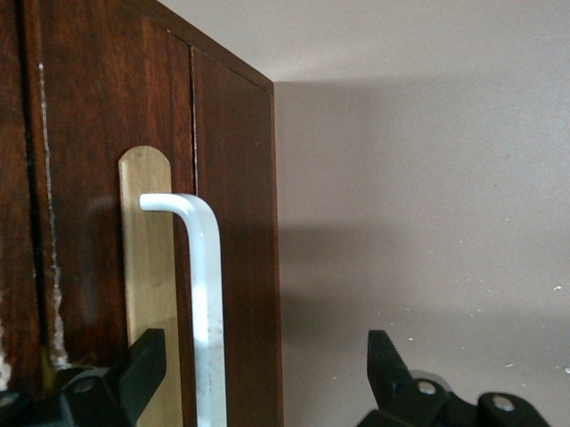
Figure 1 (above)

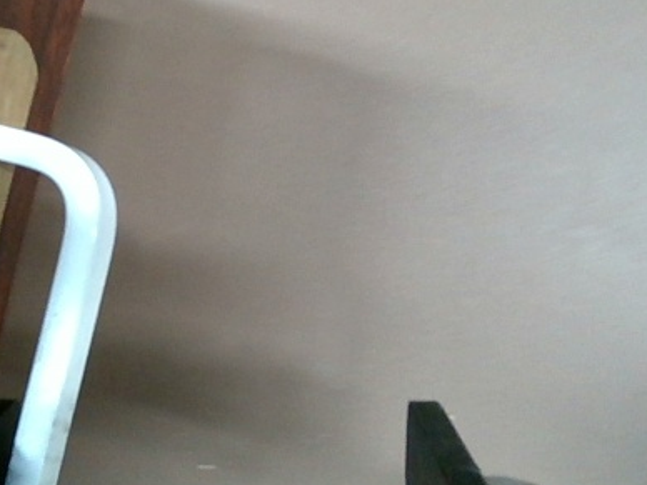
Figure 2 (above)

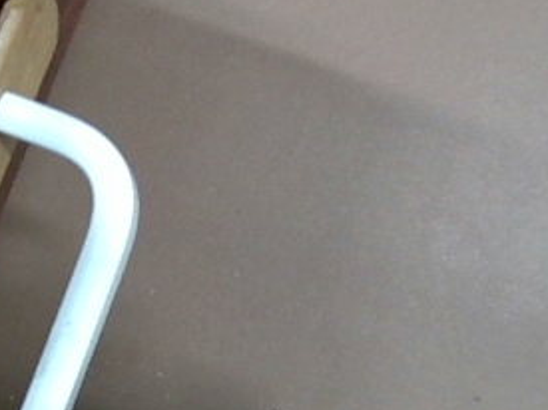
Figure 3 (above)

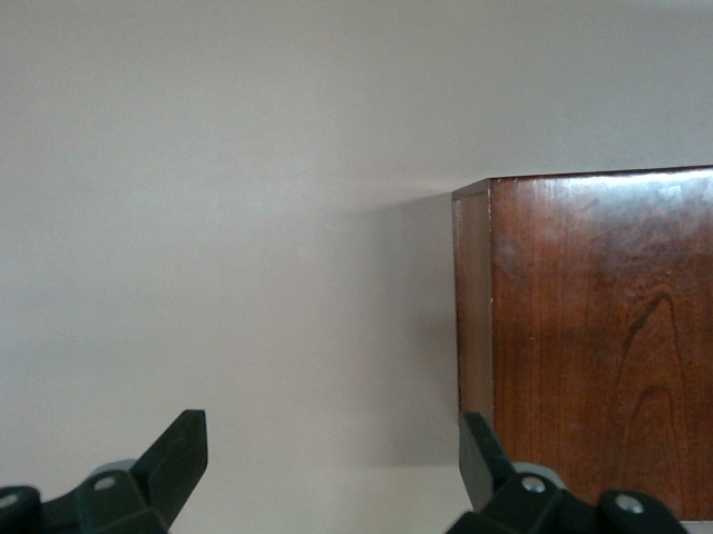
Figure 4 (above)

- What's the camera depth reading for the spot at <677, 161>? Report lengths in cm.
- 58.0 cm
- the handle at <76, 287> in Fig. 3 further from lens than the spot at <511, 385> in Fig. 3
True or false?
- false
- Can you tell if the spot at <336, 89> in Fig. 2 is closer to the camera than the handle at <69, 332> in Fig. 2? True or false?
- false
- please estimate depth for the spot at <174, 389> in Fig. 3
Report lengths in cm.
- 28.7 cm
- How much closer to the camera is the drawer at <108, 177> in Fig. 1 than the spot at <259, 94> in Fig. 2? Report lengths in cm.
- 14.0 cm
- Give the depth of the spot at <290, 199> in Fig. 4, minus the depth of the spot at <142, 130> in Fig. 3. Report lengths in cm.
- 31.7 cm
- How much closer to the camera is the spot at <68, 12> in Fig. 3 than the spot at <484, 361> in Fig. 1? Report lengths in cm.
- 7.0 cm
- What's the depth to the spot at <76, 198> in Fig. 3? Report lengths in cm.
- 29.4 cm
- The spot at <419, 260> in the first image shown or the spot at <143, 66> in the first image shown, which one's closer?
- the spot at <143, 66> in the first image shown
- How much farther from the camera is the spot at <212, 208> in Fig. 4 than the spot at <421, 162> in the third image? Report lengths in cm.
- 32.1 cm
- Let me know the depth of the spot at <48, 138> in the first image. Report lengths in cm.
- 11.7 cm
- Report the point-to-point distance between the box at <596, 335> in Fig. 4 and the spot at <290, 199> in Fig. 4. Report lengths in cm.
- 41.6 cm
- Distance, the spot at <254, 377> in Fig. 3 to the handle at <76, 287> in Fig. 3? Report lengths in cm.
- 16.3 cm
